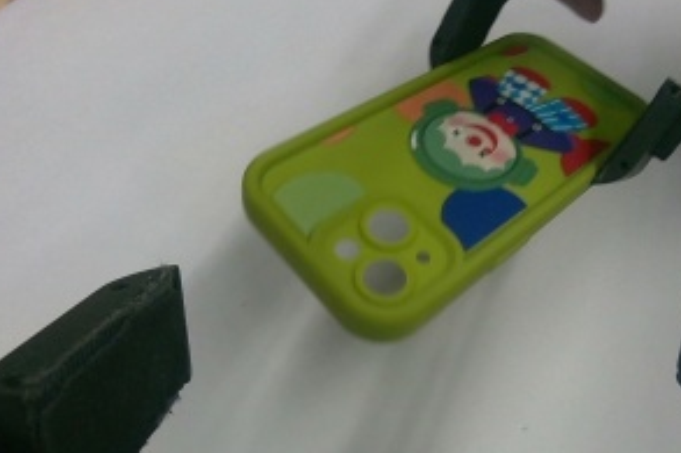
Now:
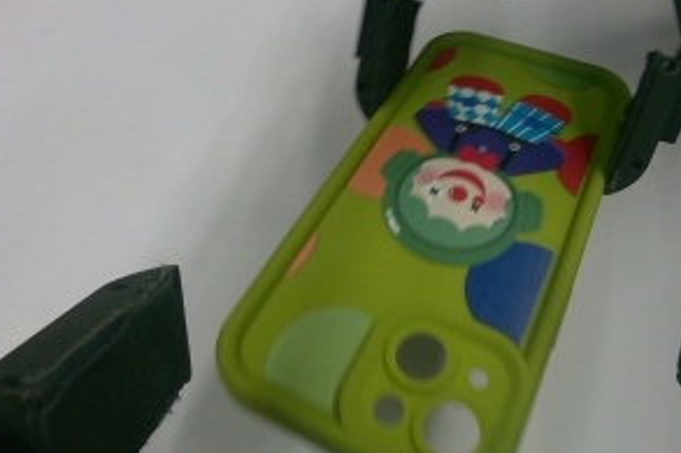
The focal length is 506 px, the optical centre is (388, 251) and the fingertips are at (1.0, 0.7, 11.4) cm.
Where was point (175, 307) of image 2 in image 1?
[398, 279]
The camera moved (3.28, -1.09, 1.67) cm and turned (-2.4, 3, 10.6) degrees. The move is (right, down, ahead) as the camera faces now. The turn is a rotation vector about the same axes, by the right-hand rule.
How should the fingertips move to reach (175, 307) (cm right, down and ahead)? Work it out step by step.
Match in image 1: (398, 279)
Lens distortion: small
Without the rotation = (398, 279) rotated by (2.4, -3, -10.6) degrees = (375, 258)
Shift in x = 375 - 175 = 200 px
Pixels from centre = 375 - 388 = -13 px
Depth = (focal length * move right - pixels from centre * move ahead) / shift = (506 * 3.28 - (-13) * 1.67) / 200 = (1659.68 - (-21.71)) / 200 = 1681.39 / 200 = 8.4 cm
Right of the camera = (x - centre x) * depth / focal length = (175 - 388) * 8.4 / 506 = -3.5 cm
Down from the camera = (y - centre y) * depth / focal length = (307 - 251) * 8.4 / 506 = 0.9 cm
Offset = (right, down, depth) - fingertips = (-3.5, 0.9, 8.4) - (1.0, 0.7, 11.4) = (-4.5, 0.2, -3.0) cm
Between the fingers? maybe
